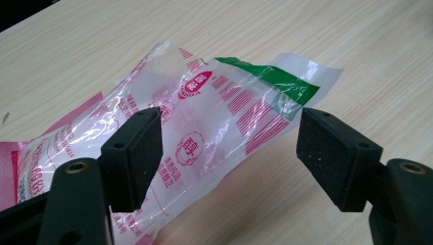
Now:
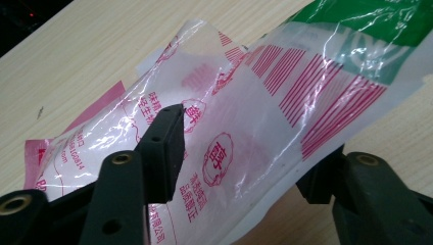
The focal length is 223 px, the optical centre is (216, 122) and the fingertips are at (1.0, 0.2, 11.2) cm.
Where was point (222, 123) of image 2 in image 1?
[194, 125]
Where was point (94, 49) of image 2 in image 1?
[66, 61]
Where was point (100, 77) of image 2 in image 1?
[73, 87]
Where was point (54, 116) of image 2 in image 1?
[23, 122]
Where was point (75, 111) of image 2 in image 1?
[46, 117]
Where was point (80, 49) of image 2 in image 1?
[50, 60]
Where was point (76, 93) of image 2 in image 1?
[47, 100]
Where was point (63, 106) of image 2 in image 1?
[34, 112]
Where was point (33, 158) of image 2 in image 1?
[6, 159]
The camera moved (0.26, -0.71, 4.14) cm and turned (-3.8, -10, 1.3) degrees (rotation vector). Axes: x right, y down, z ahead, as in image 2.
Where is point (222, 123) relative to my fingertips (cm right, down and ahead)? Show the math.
In image 1: (194, 125)
Lens distortion: small
With the camera's turn undone = (194, 125) rotated by (3.8, 10, -1.3) degrees = (233, 110)
Parallax in y = 110 - 123 = -13 px
Pixels from centre = 110 - 122 = -12 px
Depth = (focal length · move down - pixels from centre · move ahead) / parallax = (223 · (-0.71) - (-12) · 4.14) / (-13) = (-158.33 - (-49.68)) / (-13) = -108.65 / (-13) = 8.4 cm
Right of the camera = (x - centre x) · depth / focal length = (222 - 216) · 8.4 / 223 = 0.2 cm
Down from the camera = (y - centre y) · depth / focal length = (123 - 122) · 8.4 / 223 = 0.0 cm
From the fingertips = (right, down, depth) - fingertips = (0.2, 0.0, 8.4) - (1.0, 0.2, 11.2) = (-0.8, -0.2, -2.8) cm
Would the fingertips close on that exact spot? maybe
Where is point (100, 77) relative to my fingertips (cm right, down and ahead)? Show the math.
In image 1: (73, 87)
Lens distortion: small, but there's too little parallax to triangulate reliably
Depth ≈ 22.2 cm
Right of the camera ≈ -11.7 cm
Down from the camera ≈ -4.6 cm
From the fingertips = (right, down, depth) - fingertips = (-11.7, -4.6, 22.2) - (1.0, 0.2, 11.2) = (-12.7, -4.8, 11.0) cm
Would the fingertips close on that exact spot? no
